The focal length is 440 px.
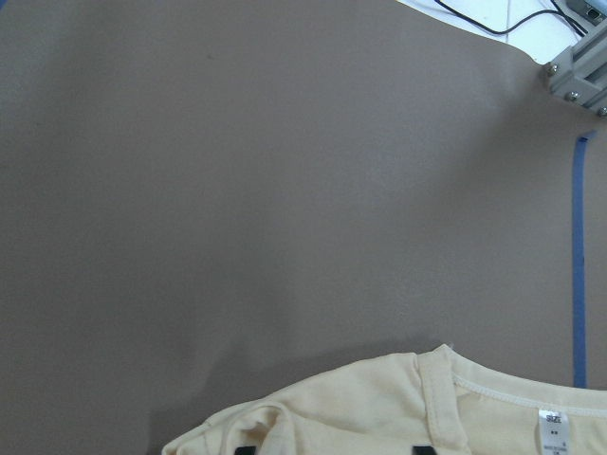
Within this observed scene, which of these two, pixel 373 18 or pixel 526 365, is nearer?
pixel 526 365

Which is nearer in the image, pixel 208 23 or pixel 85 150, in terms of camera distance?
pixel 85 150

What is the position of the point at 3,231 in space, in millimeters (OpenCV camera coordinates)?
(-143, 1, 209)

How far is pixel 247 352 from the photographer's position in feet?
0.73

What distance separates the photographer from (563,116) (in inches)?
13.77

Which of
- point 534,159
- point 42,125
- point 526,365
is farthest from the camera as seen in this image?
point 534,159

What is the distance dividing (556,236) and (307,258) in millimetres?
183

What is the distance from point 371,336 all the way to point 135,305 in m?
0.12

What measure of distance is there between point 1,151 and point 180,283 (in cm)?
11.2

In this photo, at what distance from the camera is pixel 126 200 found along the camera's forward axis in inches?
9.10

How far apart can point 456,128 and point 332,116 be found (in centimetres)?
9.4

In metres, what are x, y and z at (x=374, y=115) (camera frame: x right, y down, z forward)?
(0.047, -0.077, 0.297)

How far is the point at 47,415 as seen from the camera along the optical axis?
0.19m

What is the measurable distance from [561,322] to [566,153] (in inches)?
5.32

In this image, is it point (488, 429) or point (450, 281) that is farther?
point (450, 281)

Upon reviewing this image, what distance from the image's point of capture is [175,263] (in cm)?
22.7

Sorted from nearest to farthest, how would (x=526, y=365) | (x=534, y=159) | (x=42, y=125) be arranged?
(x=42, y=125) → (x=526, y=365) → (x=534, y=159)

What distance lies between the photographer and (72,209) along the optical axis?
0.22m

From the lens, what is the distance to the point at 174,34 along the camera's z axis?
27.4 cm

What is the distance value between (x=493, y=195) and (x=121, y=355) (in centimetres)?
25.0

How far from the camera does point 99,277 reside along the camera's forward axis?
21.4 cm

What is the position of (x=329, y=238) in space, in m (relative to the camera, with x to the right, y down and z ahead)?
(0.015, 0.005, 0.257)

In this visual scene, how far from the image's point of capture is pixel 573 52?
13.13 inches
